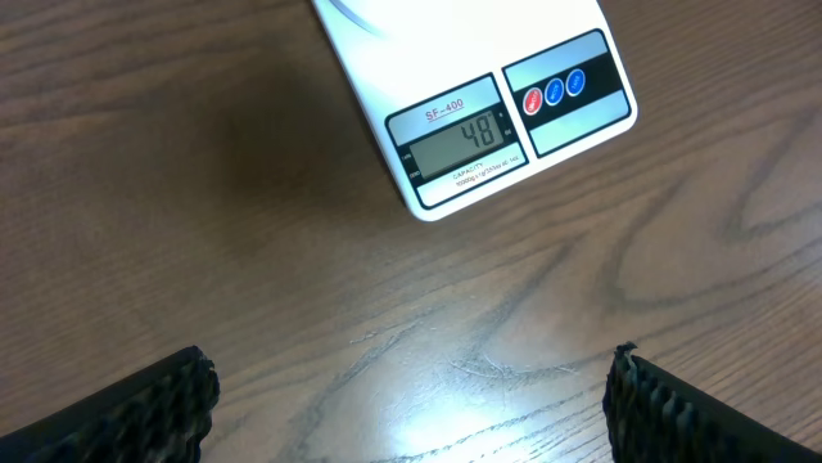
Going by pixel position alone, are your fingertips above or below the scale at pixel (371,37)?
In the photo, the fingertips are below the scale at pixel (371,37).
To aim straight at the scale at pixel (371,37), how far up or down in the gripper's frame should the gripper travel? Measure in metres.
Moving 0.067 metres up aligns it.
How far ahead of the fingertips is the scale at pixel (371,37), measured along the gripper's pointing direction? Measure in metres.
The scale at pixel (371,37) is 0.175 metres ahead.
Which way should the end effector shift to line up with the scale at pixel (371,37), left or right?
Left for the scale at pixel (371,37).
